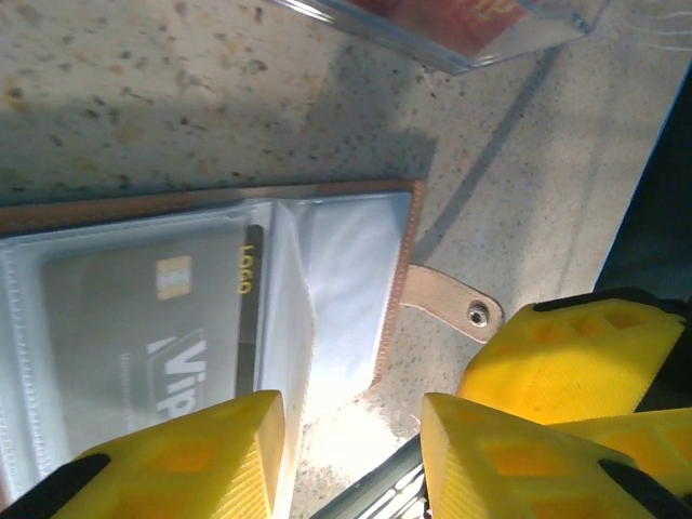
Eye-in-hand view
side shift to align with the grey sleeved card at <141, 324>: 5.1 centimeters to the left
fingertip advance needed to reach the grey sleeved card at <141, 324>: 1.5 centimeters
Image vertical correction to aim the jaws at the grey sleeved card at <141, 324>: up
